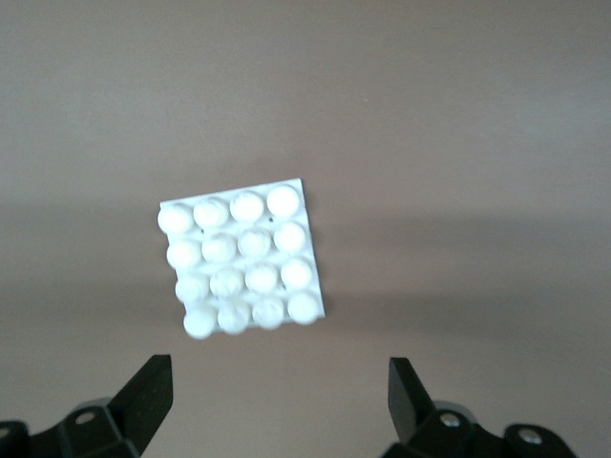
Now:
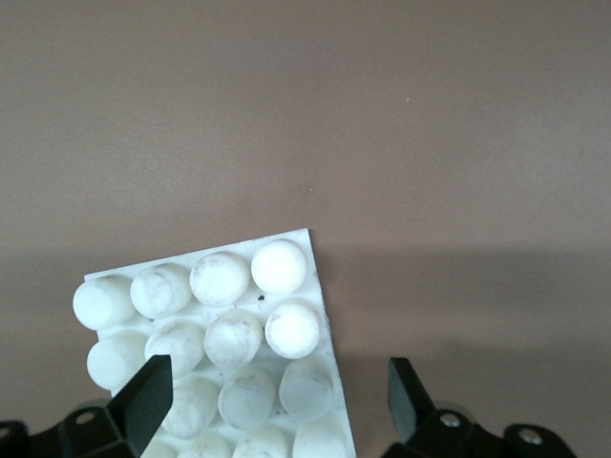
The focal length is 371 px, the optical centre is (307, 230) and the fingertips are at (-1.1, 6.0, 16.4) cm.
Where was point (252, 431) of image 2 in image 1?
[264, 295]
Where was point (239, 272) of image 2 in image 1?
[260, 203]
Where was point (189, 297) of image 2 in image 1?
[228, 218]
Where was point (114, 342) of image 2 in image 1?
[183, 242]
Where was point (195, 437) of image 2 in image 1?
[231, 298]
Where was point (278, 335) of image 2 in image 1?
[281, 239]
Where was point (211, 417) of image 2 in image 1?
[240, 287]
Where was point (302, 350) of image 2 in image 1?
[294, 249]
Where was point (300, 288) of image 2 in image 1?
[295, 214]
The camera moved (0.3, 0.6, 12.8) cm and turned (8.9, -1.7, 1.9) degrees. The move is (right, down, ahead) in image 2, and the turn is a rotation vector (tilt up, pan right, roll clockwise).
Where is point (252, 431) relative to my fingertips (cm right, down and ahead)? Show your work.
Same point in image 1: (264, 295)
Lens distortion: small
Corrected for the turn = (264, 295) rotated by (-8.9, 1.7, -1.9) degrees = (277, 358)
Parallax in y = 358 - 431 = -73 px
Pixels from centre = 358 - 230 = 128 px
Depth = (focal length * move down - pixels from centre * move ahead) / parallax = (371 * 0.6 - 128 * 12.8) / (-73) = (222.6 - 1638.4) / (-73) = -1415.8 / (-73) = 19.4 cm
Right of the camera = (x - centre x) * depth / focal length = (252 - 307) * 19.4 / 371 = -2.9 cm
Down from the camera = (y - centre y) * depth / focal length = (431 - 230) * 19.4 / 371 = 10.5 cm
From the fingertips = (right, down, depth) - fingertips = (-2.9, 10.5, 19.4) - (-1.1, 6.0, 16.4) = (-1.8, 4.5, 3.0) cm
Between the fingers? no
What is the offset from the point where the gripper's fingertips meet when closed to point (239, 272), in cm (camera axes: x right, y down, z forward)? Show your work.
Same point in image 1: (260, 203)
Lens distortion: small
Corrected for the turn = (260, 203) rotated by (-8.9, 1.7, -1.9) degrees = (271, 262)
Parallax in x = 271 - 239 = 32 px
Pixels from centre = 271 - 307 = -36 px
Depth = (focal length * move right - pixels from centre * move ahead) / parallax = (371 * 0.3 - (-36) * 12.8) / 32 = (111.3 - (-460.8)) / 32 = 572.1 / 32 = 17.9 cm
Right of the camera = (x - centre x) * depth / focal length = (239 - 307) * 17.9 / 371 = -3.3 cm
Down from the camera = (y - centre y) * depth / focal length = (272 - 230) * 17.9 / 371 = 2.0 cm
From the fingertips = (right, down, depth) - fingertips = (-3.3, 2.0, 17.9) - (-1.1, 6.0, 16.4) = (-2.2, -4.0, 1.5) cm
Between the fingers? no
